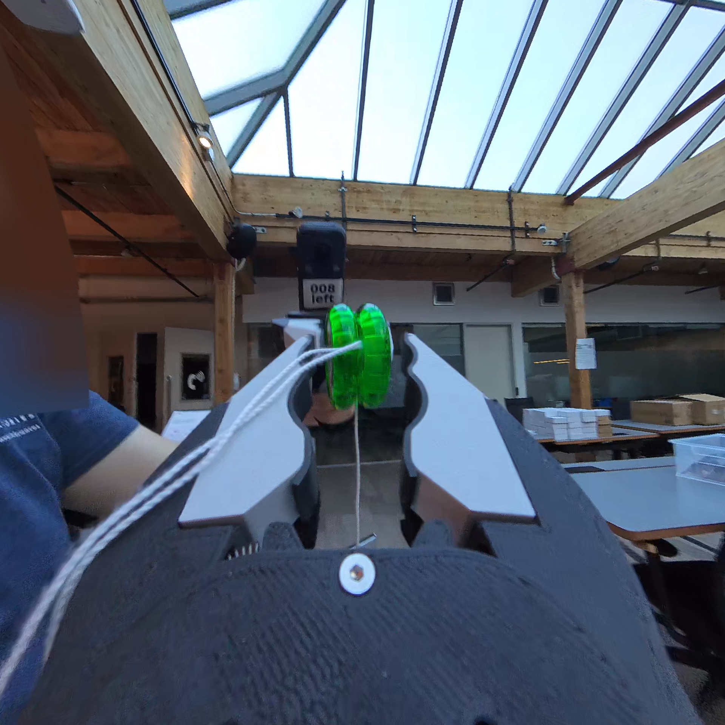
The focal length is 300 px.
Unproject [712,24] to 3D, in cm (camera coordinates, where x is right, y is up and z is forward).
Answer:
(378.7, 365.2, 328.9)

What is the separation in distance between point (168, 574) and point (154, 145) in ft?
8.666

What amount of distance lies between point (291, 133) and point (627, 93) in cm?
403.8

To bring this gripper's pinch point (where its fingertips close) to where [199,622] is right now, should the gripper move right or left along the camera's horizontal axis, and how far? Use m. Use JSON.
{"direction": "left", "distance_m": 0.022}

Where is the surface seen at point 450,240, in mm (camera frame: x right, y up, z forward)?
(1210, 1677, 4175)

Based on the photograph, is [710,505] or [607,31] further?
[607,31]

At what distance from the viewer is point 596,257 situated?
3994 millimetres

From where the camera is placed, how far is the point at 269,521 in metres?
0.066

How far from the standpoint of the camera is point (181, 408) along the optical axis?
16.209 ft

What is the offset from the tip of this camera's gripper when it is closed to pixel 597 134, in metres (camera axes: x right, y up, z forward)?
(3.111, 3.011, 3.877)

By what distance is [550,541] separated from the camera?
0.058 metres

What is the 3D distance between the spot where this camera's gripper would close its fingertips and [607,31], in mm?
5339

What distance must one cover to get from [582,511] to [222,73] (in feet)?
14.211

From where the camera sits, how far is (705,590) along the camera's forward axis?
123.2cm

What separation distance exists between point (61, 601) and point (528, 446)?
0.190 m

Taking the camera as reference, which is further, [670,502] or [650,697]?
[670,502]

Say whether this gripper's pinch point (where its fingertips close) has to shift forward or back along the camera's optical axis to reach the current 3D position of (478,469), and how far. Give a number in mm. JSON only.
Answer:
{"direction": "back", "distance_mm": 81}

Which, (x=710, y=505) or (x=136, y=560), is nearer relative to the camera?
(x=136, y=560)

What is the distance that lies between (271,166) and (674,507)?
478.9cm

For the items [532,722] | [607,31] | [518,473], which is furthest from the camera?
[607,31]

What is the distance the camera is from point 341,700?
38 mm

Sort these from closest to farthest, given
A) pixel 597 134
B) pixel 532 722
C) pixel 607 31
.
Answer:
pixel 532 722
pixel 607 31
pixel 597 134

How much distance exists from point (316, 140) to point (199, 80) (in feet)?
4.268

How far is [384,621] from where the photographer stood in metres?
0.045

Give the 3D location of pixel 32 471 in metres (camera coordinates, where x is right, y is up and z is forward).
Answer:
(-0.299, -0.099, 0.276)

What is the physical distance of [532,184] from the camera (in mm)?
4593

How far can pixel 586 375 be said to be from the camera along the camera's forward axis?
14.132ft
